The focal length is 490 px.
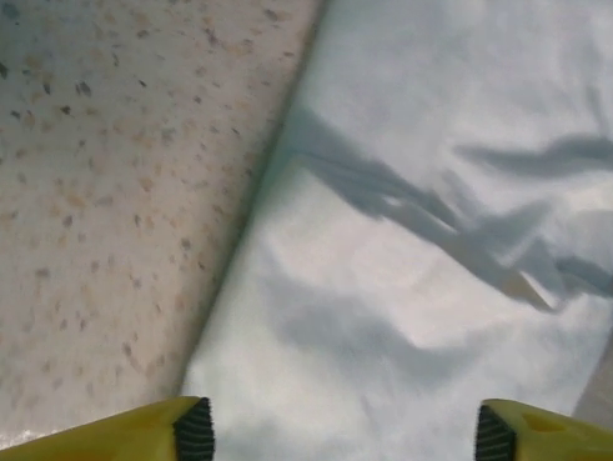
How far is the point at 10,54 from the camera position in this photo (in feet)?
0.374

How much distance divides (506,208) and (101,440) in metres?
0.220

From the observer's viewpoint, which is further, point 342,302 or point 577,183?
point 577,183

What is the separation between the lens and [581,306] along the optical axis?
31.3 centimetres

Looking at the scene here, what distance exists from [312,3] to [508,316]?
0.213m

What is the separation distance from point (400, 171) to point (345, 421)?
0.386 feet

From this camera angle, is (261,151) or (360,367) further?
(360,367)

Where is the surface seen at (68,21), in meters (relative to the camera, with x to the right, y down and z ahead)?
(-0.056, -0.049, 0.118)

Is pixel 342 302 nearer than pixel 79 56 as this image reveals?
No

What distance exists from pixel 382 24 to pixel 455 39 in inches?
1.51

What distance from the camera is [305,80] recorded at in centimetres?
15.7

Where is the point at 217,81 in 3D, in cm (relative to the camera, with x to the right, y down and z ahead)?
(-2.5, -4.2, 14.2)

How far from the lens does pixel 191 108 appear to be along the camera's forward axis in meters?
0.140

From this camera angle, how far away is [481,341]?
0.270 m

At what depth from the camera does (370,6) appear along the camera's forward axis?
0.162 m

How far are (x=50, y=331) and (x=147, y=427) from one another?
0.254ft

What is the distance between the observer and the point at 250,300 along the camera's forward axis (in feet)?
0.562

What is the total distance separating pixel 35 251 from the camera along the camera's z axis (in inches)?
5.10

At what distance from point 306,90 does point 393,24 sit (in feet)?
0.137

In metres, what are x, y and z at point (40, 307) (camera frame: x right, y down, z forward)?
(-0.072, 0.021, 0.134)

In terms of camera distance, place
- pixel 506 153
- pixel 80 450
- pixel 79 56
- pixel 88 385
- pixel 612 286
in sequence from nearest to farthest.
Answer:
1. pixel 80 450
2. pixel 79 56
3. pixel 88 385
4. pixel 506 153
5. pixel 612 286

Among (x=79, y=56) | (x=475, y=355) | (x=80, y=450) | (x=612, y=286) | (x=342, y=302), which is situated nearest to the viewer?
(x=80, y=450)

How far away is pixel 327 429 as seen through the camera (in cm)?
21.7
